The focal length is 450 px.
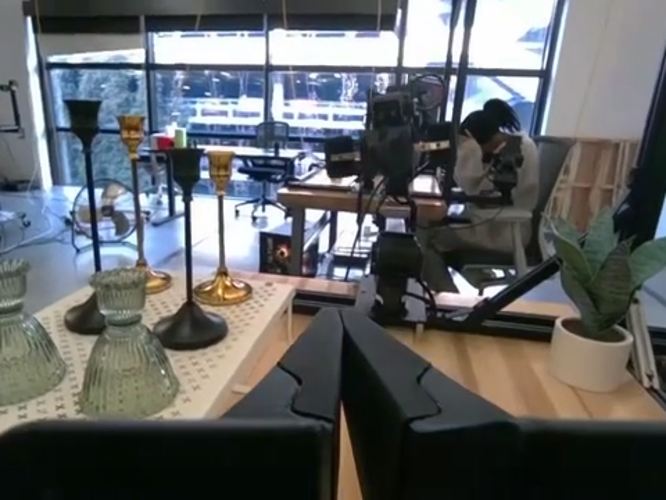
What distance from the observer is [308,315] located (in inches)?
33.48

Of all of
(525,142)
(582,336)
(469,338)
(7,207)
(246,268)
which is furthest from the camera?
(7,207)

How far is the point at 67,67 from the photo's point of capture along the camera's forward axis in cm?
505.5

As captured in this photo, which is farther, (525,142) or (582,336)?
(525,142)

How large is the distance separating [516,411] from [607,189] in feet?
17.53

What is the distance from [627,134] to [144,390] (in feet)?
18.45

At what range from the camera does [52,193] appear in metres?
5.06

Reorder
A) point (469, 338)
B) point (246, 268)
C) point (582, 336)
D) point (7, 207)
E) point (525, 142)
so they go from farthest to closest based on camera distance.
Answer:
point (7, 207) > point (246, 268) > point (525, 142) > point (469, 338) > point (582, 336)

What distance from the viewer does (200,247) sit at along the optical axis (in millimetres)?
3714

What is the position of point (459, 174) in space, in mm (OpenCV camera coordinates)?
(618, -371, 2264)

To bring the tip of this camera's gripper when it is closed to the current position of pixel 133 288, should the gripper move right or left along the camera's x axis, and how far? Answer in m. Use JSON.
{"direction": "left", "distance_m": 0.135}

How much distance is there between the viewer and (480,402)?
6.4 centimetres

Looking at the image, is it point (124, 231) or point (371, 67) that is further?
point (371, 67)

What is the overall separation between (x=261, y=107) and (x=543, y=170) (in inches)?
133.48

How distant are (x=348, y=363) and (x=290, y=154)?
4.75m

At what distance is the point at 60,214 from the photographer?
434.6 centimetres

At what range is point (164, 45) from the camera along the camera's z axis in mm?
4897

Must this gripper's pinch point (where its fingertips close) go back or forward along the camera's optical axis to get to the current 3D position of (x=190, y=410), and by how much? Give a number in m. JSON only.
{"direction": "forward", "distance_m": 0.203}

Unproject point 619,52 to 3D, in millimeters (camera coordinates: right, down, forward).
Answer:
(2744, -1901, 4518)

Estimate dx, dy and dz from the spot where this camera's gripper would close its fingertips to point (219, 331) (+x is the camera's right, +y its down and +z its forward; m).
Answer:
(-0.108, 0.056, 0.303)

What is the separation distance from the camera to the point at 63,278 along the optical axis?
308.6 cm

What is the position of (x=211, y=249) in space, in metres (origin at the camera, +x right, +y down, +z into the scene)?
(-1.033, -0.005, 3.742)

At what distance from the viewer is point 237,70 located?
4.87m

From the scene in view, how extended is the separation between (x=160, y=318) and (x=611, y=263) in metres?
0.56

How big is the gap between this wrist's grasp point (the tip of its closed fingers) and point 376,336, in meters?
0.02

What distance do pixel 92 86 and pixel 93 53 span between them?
1.207ft

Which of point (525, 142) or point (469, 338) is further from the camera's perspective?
point (525, 142)
